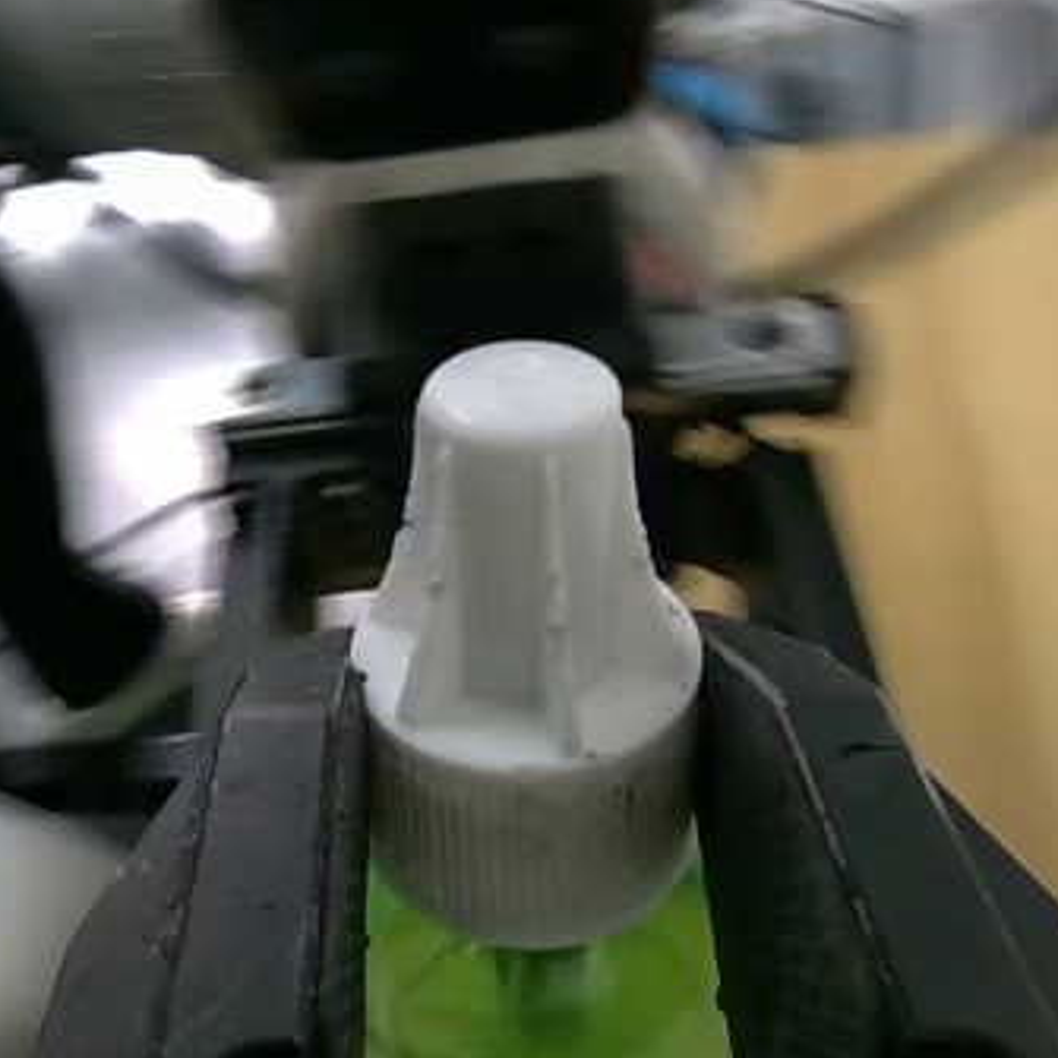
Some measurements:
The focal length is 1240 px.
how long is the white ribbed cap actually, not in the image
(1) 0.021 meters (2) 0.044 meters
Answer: (2)
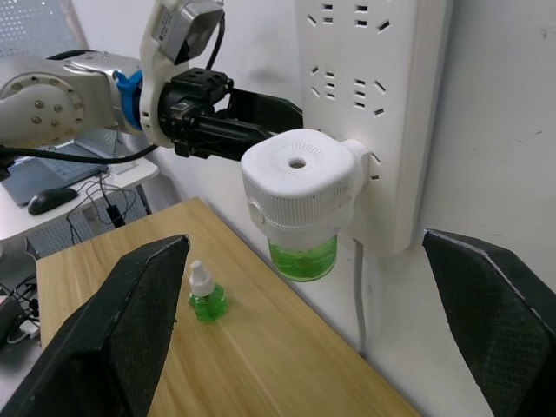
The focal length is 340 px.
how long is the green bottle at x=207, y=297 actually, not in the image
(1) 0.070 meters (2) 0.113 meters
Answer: (1)
